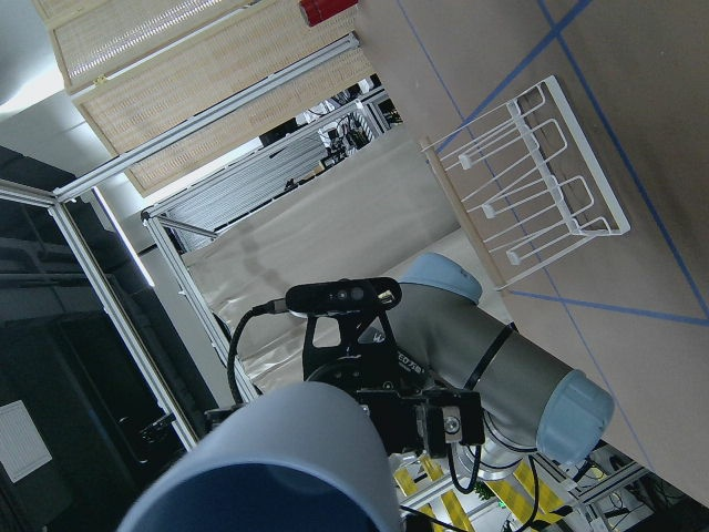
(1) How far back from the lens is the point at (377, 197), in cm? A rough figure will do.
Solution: About 185 centimeters.
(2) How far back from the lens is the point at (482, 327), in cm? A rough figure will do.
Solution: About 52 centimeters.
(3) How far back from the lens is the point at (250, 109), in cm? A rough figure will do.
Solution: About 174 centimeters.
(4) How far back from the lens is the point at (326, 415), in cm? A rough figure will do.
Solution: About 18 centimeters.
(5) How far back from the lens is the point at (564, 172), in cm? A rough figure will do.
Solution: About 75 centimeters.
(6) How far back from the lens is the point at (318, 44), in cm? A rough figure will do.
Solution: About 177 centimeters.
